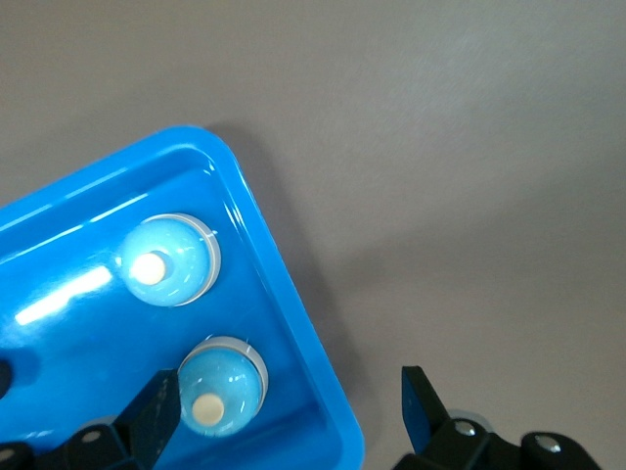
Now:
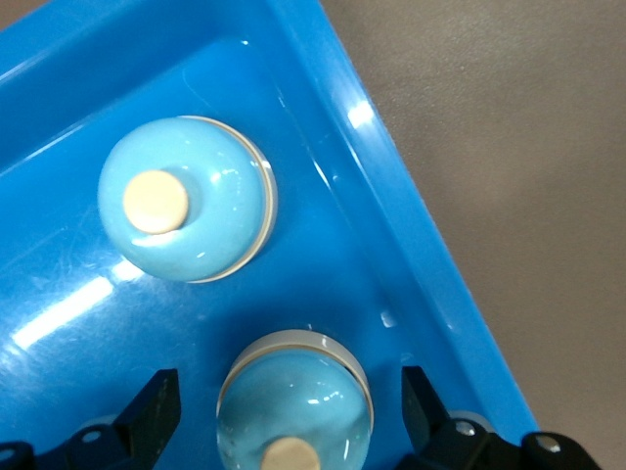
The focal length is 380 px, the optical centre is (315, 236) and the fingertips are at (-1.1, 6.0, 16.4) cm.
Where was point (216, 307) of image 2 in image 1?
[182, 321]
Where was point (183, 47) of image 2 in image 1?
[169, 174]
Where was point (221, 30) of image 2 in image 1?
[192, 166]
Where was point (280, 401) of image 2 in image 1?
[209, 375]
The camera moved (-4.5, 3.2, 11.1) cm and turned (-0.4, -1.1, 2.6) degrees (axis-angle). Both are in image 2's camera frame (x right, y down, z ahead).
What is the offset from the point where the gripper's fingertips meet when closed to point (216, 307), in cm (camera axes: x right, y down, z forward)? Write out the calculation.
Same point in image 1: (182, 321)
Lens distortion: small
With the camera's turn undone = (182, 321) rotated by (0.4, 1.1, -2.6) degrees = (194, 323)
Parallax in x = 194 - 216 = -22 px
Pixels from centre = 194 - 315 = -121 px
Depth = (focal length * move right - pixels from centre * move ahead) / parallax = (380 * (-4.5) - (-121) * 11.1) / (-22) = (-1710 - (-1343.1)) / (-22) = -366.9 / (-22) = 16.7 cm
Right of the camera = (x - centre x) * depth / focal length = (216 - 315) * 16.7 / 380 = -4.4 cm
Down from the camera = (y - centre y) * depth / focal length = (307 - 236) * 16.7 / 380 = 3.1 cm
From the fingertips = (right, down, depth) - fingertips = (-4.4, 3.1, 16.7) - (-1.1, 6.0, 16.4) = (-3.3, -2.9, 0.3) cm
Between the fingers? no
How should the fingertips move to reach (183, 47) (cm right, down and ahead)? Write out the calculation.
Same point in image 1: (169, 174)
Lens distortion: small
With the camera's turn undone = (169, 174) rotated by (0.4, 1.1, -2.6) degrees = (174, 178)
Parallax in y = 178 - 47 = 131 px
Pixels from centre = 178 - 236 = -58 px
Depth = (focal length * move down - pixels from centre * move ahead) / parallax = (380 * 3.2 - (-58) * 11.1) / 131 = (1216 - (-643.8)) / 131 = 1859.8 / 131 = 14.2 cm
Right of the camera = (x - centre x) * depth / focal length = (183 - 315) * 14.2 / 380 = -4.9 cm
Down from the camera = (y - centre y) * depth / focal length = (47 - 236) * 14.2 / 380 = -7.1 cm
From the fingertips = (right, down, depth) - fingertips = (-4.9, -7.1, 14.2) - (-1.1, 6.0, 16.4) = (-3.8, -13.1, -2.2) cm
Between the fingers? no
